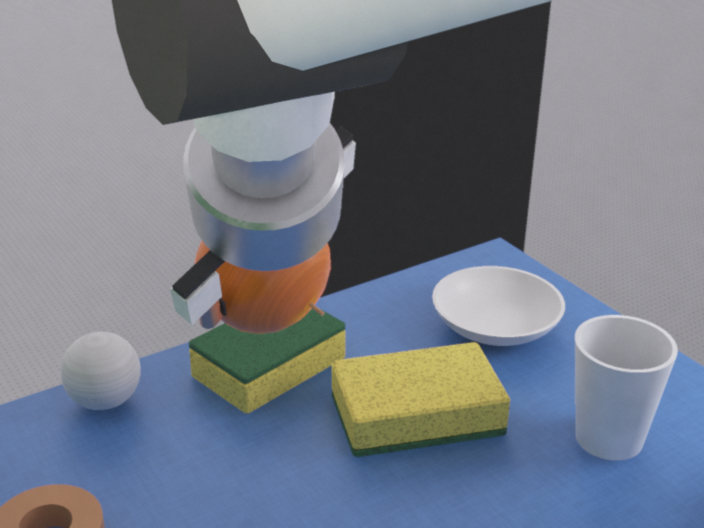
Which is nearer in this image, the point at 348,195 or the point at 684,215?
the point at 348,195

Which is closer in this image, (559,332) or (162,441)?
(162,441)

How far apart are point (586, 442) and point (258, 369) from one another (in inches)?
9.38

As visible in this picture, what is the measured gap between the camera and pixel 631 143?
3539 mm

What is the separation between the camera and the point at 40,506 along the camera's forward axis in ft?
2.145

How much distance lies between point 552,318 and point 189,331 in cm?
177.4

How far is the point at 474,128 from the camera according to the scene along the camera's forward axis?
7.489ft

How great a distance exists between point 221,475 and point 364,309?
0.231 metres

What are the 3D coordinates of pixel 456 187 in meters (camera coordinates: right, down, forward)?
(0.233, -0.172, 2.329)

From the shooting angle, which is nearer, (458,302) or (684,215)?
(458,302)

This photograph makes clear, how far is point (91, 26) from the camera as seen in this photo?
455.2cm

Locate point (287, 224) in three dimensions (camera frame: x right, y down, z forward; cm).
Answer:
(-3.1, -1.9, 50.4)

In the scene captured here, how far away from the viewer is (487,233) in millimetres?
2456

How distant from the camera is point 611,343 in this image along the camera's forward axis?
0.738m

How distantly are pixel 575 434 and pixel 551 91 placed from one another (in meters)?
3.337

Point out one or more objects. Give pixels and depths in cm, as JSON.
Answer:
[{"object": "ball", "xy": [100, 370], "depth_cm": 73.3}, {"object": "sponge", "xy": [418, 399], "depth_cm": 72.9}]

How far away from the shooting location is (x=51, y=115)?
3.686 meters

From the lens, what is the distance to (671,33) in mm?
4561
